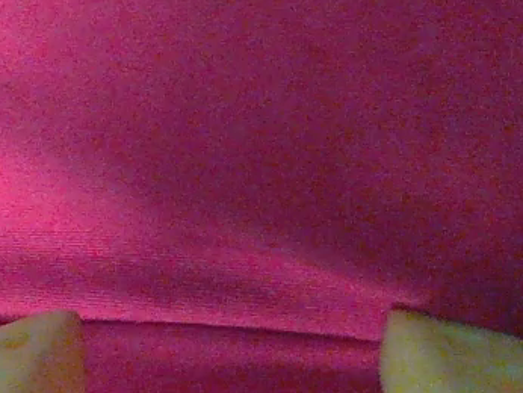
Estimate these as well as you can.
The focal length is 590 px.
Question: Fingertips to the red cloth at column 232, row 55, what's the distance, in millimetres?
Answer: 45 millimeters

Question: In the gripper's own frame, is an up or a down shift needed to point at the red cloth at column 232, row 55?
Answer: up

